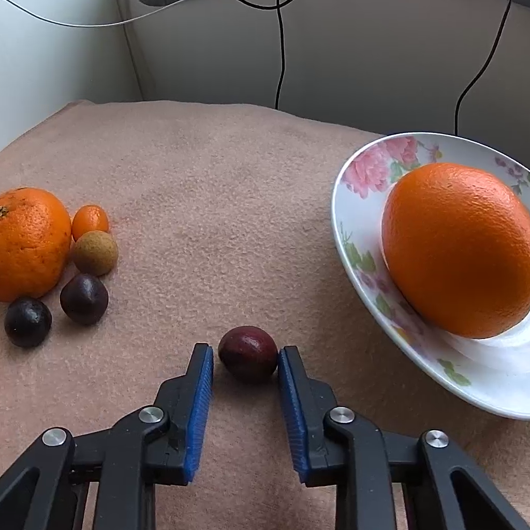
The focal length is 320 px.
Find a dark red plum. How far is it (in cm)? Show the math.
Pixel: (248, 354)
Opposite edges: (227, 332), (271, 375)
Size in the image = sqrt((271 - 227)^2 + (375 - 332)^2) = 62 px
Real size ≈ 2.4 cm
Distance from the camera = focal length * real size / size in the image = 320 * 2.4 / 62 = 12.4 cm
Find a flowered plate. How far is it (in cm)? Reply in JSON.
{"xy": [364, 175], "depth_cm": 15.5}
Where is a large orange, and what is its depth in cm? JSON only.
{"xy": [464, 249], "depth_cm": 8.6}
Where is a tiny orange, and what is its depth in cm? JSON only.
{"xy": [90, 222], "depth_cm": 17.3}
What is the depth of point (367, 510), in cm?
4.6
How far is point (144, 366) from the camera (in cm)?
13.2
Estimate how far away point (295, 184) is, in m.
0.195
